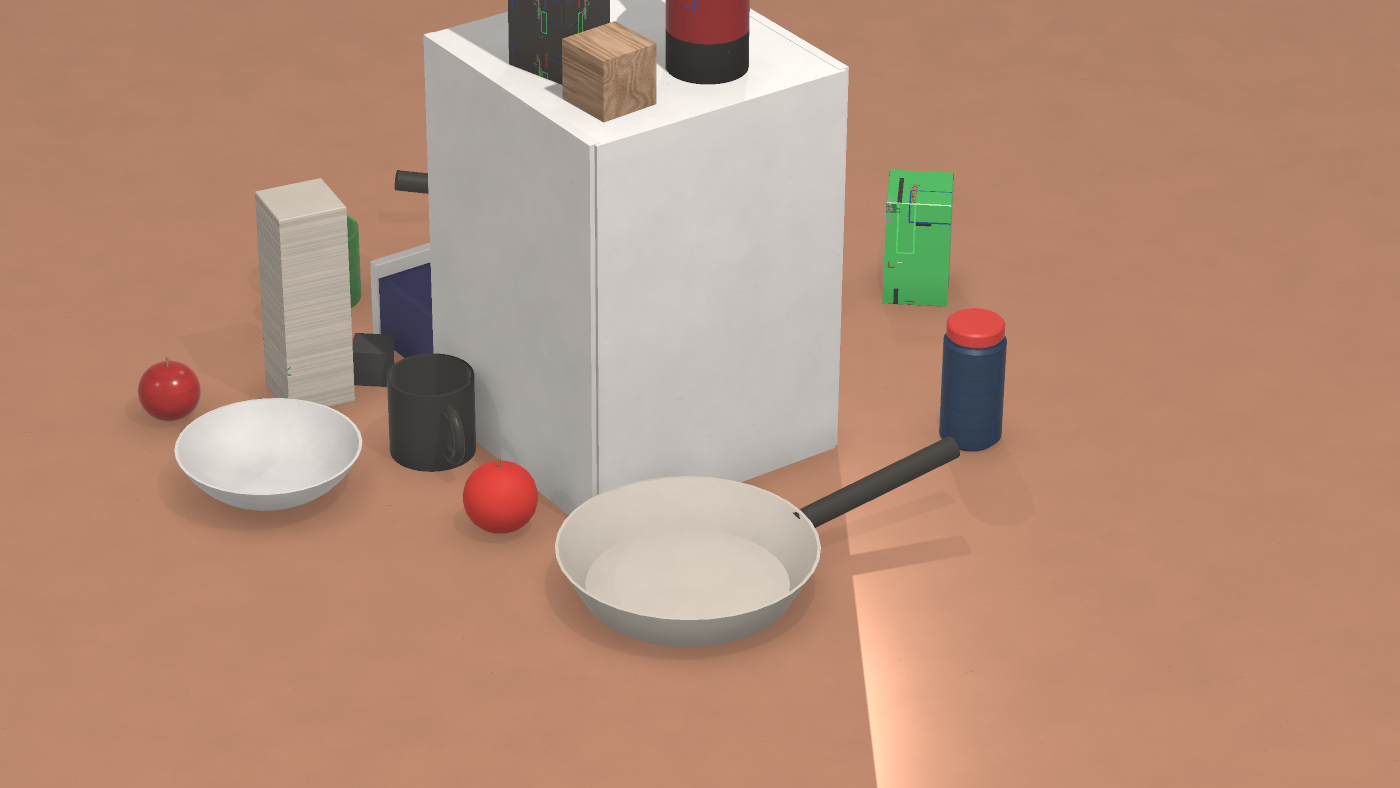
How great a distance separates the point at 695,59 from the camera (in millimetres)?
3418

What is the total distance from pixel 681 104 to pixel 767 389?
1.055 ft

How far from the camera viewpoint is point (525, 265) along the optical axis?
137.02 inches

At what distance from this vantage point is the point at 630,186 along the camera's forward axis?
3.363 metres

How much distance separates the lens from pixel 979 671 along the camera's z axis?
131.35 inches

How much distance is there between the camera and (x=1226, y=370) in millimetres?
3795

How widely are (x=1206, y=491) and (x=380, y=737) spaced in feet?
2.807

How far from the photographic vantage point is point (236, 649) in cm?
335.6

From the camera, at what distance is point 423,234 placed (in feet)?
13.222

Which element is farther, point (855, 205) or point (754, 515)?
point (855, 205)

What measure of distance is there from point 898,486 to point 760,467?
0.161m

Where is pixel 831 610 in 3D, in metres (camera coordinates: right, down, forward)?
(0.118, 0.195, 3.418)

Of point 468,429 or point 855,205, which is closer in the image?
point 468,429

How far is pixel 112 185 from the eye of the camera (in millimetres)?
4121

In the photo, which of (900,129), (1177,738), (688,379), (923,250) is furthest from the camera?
(900,129)

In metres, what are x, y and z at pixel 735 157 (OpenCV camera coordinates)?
(0.032, -0.213, 3.422)

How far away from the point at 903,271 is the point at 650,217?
0.555 meters
